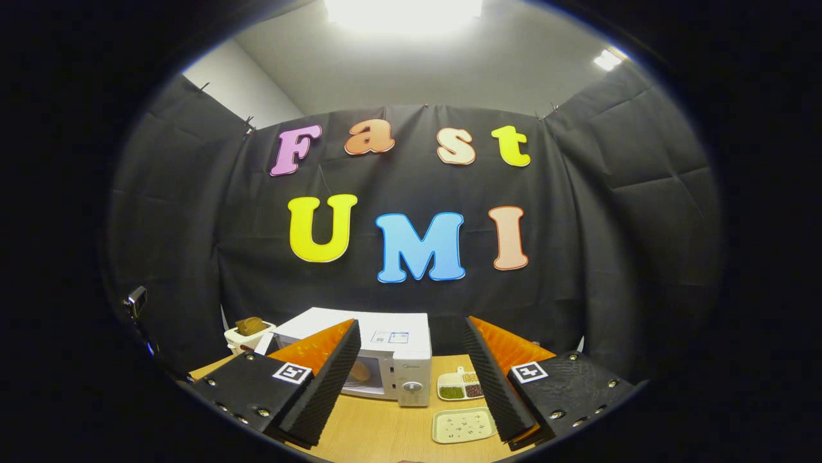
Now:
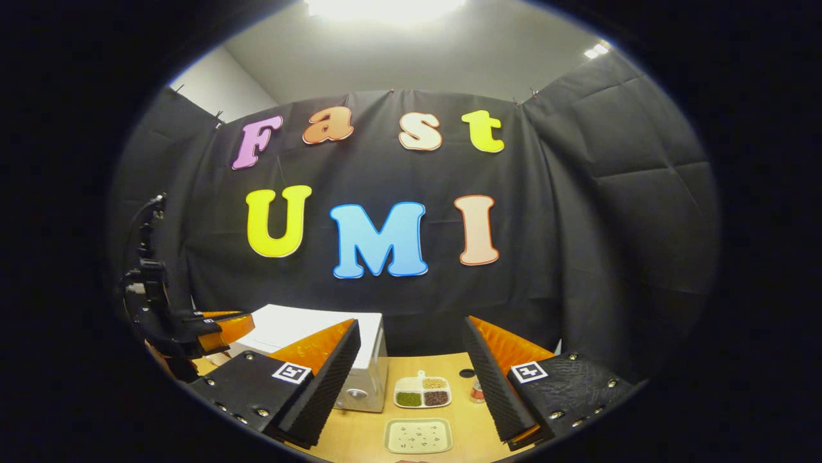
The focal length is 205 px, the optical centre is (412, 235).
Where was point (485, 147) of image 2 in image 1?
[513, 161]
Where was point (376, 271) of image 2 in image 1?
[418, 276]
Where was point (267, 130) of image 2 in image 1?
[306, 138]
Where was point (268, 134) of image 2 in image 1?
[307, 142]
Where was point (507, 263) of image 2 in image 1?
[536, 268]
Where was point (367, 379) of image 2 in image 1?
[427, 370]
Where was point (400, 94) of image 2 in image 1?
[434, 109]
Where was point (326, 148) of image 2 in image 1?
[369, 160]
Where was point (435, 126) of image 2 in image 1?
[468, 141]
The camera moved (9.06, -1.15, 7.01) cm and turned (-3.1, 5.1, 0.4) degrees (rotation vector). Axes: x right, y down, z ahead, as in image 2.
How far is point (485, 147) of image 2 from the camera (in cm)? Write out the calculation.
Match in image 1: (513, 161)
Lens distortion: too large to triangulate
Depth by eye ≈ 80.8 cm
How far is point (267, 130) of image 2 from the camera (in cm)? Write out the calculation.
Match in image 1: (306, 138)
Lens distortion: too large to triangulate
Depth by eye ≈ 67.6 cm
